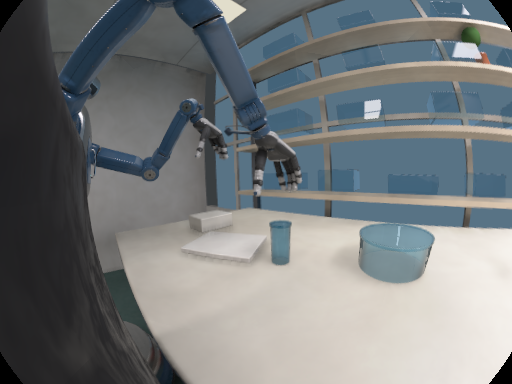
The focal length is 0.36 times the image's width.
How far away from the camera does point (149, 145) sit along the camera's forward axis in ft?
7.098

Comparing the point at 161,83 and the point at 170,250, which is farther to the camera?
the point at 161,83

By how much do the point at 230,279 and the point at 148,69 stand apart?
298.5 cm

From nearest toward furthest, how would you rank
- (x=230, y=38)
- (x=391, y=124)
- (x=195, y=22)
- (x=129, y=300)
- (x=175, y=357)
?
(x=175, y=357) → (x=195, y=22) → (x=230, y=38) → (x=391, y=124) → (x=129, y=300)

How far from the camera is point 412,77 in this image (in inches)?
27.21

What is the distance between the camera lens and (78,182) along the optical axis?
10.8 cm

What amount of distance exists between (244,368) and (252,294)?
0.724ft

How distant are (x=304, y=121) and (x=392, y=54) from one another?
3.309 feet

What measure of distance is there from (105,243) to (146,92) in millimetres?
2151

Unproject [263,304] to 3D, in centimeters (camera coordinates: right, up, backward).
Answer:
(1.7, -26.2, -36.8)

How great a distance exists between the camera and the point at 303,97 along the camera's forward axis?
4.296ft

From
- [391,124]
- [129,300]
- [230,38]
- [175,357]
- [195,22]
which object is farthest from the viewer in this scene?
[129,300]

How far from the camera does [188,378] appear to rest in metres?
0.158

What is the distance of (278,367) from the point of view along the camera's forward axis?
190 millimetres

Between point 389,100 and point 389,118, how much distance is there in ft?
0.506

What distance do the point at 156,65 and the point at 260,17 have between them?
172.1 centimetres

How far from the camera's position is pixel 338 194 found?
42.77 inches

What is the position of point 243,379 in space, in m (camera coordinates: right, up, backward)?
(-0.019, -0.281, -0.168)

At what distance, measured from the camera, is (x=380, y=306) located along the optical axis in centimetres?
28.6

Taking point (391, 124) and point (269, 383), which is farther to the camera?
point (391, 124)

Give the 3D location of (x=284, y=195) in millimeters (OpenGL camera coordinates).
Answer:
(211, -26, -1336)

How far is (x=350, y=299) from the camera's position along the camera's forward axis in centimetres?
34.0

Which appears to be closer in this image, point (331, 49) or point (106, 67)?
point (331, 49)
